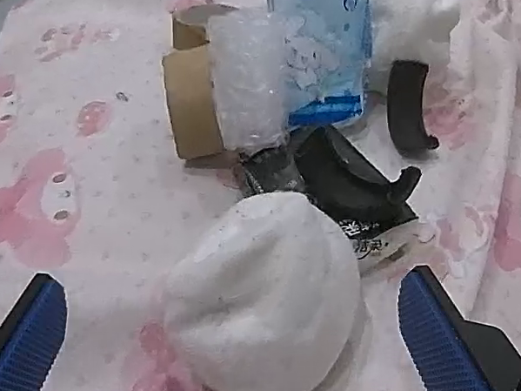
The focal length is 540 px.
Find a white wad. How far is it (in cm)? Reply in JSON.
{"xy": [263, 312], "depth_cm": 15.1}
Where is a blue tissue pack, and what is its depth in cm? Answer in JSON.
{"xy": [323, 50], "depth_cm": 26.1}
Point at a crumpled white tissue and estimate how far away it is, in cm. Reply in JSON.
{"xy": [416, 19], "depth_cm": 27.0}
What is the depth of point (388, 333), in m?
0.180
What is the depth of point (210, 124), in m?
0.239
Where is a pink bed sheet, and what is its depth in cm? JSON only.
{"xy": [76, 241], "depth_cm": 21.6}
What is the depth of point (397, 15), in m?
0.272
